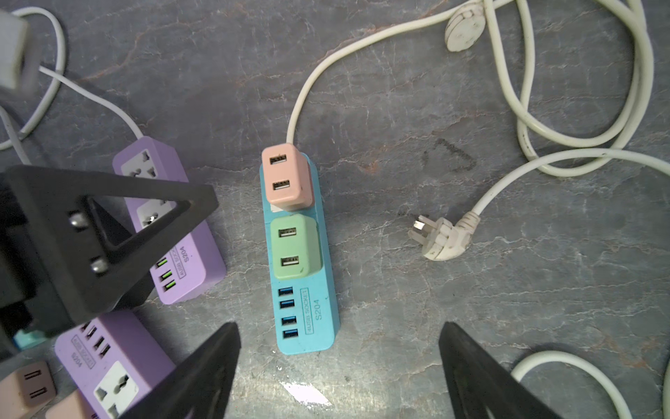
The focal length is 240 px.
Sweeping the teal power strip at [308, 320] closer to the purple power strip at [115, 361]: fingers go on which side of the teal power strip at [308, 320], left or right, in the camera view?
right
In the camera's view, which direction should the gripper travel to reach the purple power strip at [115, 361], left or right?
left
